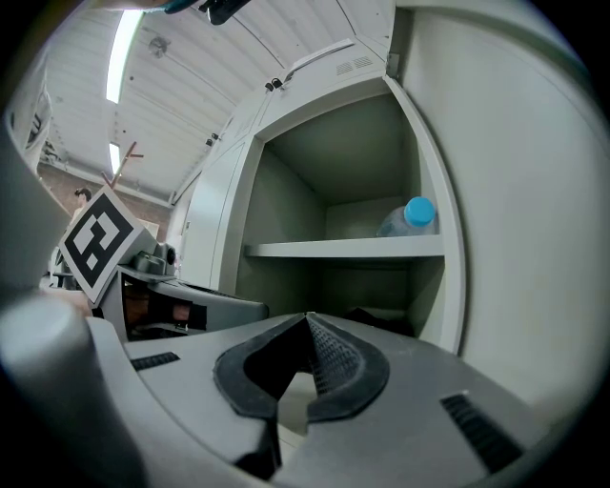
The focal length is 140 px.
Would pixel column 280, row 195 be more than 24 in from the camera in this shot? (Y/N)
N
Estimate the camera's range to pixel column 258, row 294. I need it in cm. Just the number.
26.9
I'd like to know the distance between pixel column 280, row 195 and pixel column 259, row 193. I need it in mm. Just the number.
70
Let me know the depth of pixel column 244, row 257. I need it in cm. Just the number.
24.9
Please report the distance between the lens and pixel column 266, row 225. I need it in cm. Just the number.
30.4
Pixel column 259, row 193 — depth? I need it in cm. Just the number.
28.7
